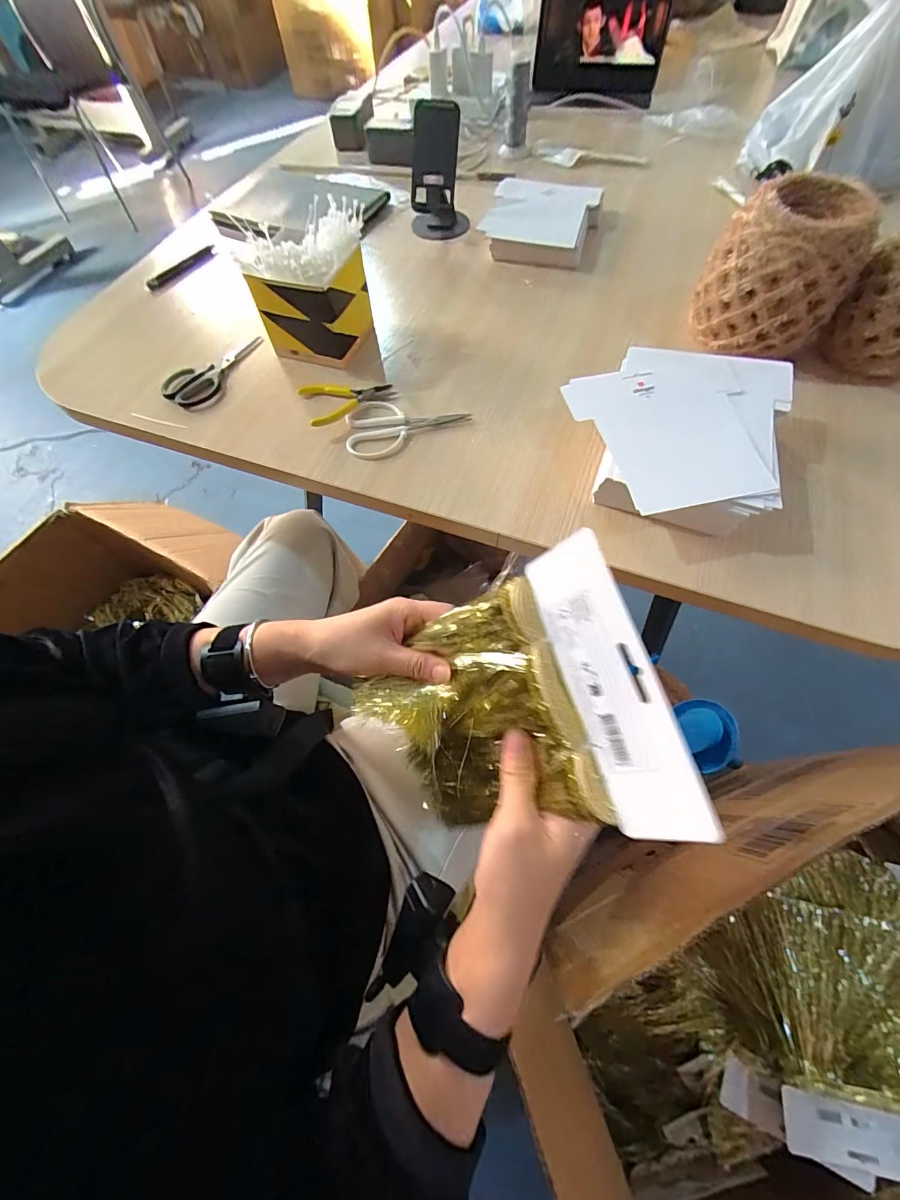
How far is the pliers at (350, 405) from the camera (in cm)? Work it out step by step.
Edge pixels: (298, 395), (395, 393)
Real size across the line of sight ~ 11.7 cm
Apparent size = sqrt((395 - 298)**2 + (395 - 393)**2) = 97 px
Focal length ~ 430 px
Depth = focal length * real size / apparent size = 430 * 11.7 / 97 = 51.9 cm
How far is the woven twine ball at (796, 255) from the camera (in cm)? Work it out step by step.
Edge pixels: (841, 177), (729, 355)
Real size across the line of sight ~ 24.2 cm
Apparent size = sqrt((841 - 729)**2 + (355 - 177)**2) = 210 px
Depth = focal length * real size / apparent size = 430 * 24.2 / 210 = 49.6 cm
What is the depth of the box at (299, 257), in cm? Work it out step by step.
Edge pixels: (293, 171), (293, 360)
Real size across the line of sight ~ 22.9 cm
Apparent size = 360 - 171 = 189 px
Depth = focal length * real size / apparent size = 430 * 22.9 / 189 = 52.1 cm
